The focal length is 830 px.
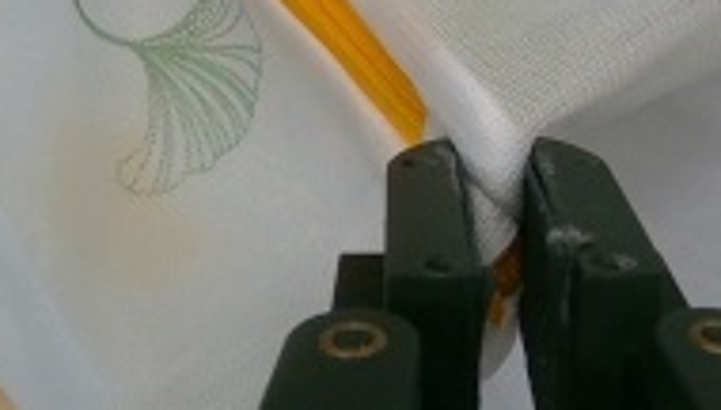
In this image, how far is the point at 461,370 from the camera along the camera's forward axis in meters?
0.078

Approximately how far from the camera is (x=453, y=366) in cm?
7.8

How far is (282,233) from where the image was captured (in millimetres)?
177

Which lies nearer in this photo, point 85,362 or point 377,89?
point 377,89

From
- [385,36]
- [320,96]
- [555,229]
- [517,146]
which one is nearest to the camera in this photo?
[555,229]

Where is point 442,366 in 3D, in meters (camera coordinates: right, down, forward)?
(0.008, 0.015, 0.078)

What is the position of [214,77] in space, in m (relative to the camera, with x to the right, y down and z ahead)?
(-0.032, -0.029, 0.188)

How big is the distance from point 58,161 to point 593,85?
0.457 feet

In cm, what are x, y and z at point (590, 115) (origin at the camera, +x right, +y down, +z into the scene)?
(3.4, -1.3, 12.0)

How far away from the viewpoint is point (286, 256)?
0.176 meters

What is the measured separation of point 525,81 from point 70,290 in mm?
127

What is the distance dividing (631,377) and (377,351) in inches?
0.95

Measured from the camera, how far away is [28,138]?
212 mm

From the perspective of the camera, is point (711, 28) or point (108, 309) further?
point (108, 309)

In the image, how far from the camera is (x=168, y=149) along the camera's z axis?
191mm

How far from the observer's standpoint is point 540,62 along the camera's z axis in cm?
11.4

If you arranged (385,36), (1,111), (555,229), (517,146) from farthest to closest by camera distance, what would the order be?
(1,111), (385,36), (517,146), (555,229)

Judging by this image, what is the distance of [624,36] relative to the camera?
118 mm

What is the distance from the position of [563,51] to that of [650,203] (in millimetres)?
58

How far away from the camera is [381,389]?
0.066m

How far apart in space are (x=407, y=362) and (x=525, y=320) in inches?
1.28

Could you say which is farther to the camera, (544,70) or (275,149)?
(275,149)
